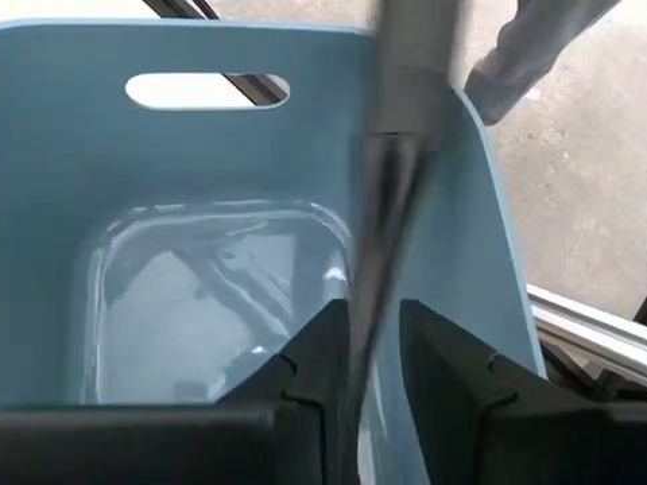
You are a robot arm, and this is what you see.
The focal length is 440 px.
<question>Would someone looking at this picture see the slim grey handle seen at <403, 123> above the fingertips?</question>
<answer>Yes.</answer>
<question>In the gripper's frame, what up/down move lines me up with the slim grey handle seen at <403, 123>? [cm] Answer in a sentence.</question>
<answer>For the arm to point straight at the slim grey handle seen at <403, 123>, its up/down shift in gripper coordinates is 4cm up.</answer>
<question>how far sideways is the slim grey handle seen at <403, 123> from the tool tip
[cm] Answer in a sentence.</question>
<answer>Measured sideways from the fingers, the position of the slim grey handle seen at <403, 123> is 1cm right.</answer>
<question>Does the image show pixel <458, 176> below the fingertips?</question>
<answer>No.</answer>
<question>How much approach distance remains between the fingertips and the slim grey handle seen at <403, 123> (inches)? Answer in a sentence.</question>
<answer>Moving straight along its axis, the tool tip reaches the level of the slim grey handle seen at <403, 123> after 2in.</answer>
